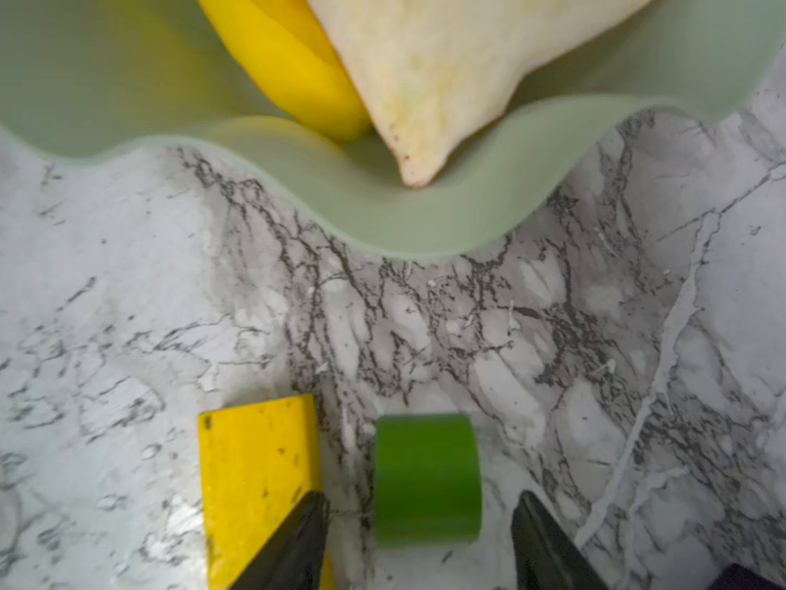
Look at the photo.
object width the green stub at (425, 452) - 3.0 cm
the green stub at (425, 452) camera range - 10.4 cm
